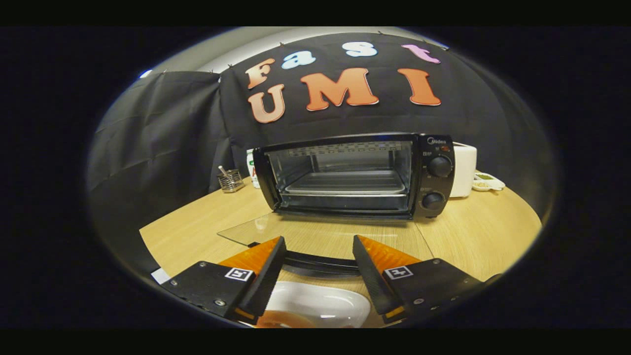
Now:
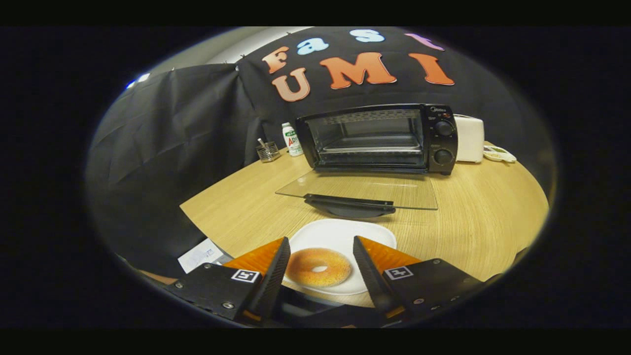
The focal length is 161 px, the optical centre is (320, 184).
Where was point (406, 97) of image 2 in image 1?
[387, 121]
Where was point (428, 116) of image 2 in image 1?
[422, 151]
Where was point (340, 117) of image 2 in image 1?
[310, 148]
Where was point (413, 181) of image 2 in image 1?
[393, 229]
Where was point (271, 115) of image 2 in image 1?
[241, 137]
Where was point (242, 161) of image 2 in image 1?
[206, 186]
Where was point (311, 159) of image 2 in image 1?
[271, 199]
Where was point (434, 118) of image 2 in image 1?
[430, 153]
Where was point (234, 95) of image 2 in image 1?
[208, 110]
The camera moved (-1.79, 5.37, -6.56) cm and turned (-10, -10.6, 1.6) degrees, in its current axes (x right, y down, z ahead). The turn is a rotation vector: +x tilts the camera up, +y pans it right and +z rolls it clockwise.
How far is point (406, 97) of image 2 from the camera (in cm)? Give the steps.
In image 1: (387, 121)
Lens distortion: too large to triangulate
Depth by eye ≈ 61.3 cm
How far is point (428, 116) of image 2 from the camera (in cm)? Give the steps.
In image 1: (422, 151)
Lens distortion: too large to triangulate
Depth by eye ≈ 22.1 cm
